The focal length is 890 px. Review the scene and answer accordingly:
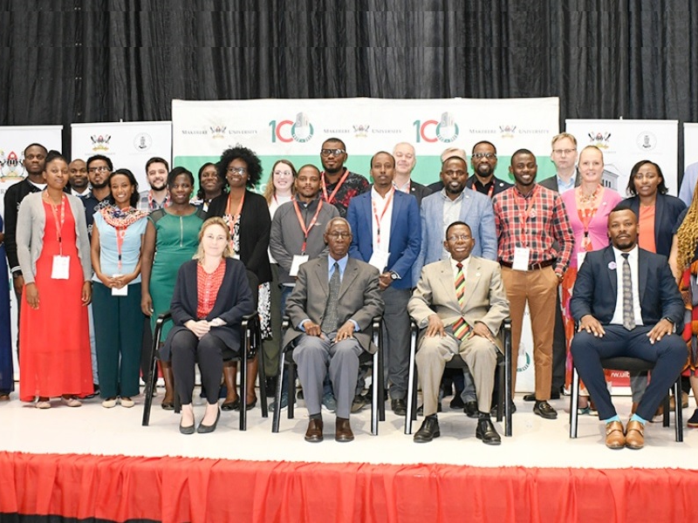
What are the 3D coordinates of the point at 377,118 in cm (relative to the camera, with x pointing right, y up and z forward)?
(21, 106, 661)

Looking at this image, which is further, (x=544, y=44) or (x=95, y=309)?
(x=544, y=44)

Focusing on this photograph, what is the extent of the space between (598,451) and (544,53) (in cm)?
377

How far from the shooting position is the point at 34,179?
20.5ft

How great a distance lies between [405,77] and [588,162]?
214cm

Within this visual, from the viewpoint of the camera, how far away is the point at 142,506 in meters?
3.71

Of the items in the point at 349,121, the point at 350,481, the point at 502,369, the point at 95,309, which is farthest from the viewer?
the point at 349,121

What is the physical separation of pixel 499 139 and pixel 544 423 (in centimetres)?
234

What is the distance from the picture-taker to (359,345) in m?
4.62

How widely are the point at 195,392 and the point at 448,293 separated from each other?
2.37 metres

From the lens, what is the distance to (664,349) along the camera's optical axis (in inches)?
173

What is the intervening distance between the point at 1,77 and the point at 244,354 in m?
4.05

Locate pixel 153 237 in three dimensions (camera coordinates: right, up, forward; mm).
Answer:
(-1203, 147, 5491)

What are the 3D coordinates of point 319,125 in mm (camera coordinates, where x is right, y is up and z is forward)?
(-216, 1010, 6616)

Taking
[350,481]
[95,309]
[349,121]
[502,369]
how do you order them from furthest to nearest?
[349,121], [95,309], [502,369], [350,481]

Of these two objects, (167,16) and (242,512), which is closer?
(242,512)

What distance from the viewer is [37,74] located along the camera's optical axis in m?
7.36

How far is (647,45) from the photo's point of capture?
6915mm

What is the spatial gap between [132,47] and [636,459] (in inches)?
203

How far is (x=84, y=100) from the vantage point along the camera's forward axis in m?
7.30

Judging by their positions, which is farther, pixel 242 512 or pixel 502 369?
pixel 502 369

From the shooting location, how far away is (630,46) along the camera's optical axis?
273 inches

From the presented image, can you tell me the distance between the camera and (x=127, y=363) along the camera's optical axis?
18.2 ft
